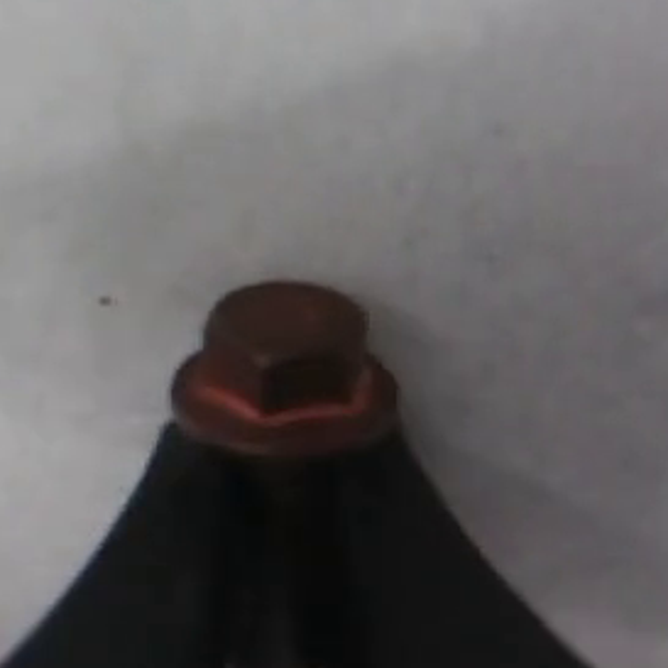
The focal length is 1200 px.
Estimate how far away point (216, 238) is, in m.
0.117
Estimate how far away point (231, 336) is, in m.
0.104
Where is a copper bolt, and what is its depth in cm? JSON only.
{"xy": [282, 380], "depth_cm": 10.2}
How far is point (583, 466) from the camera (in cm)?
12.1
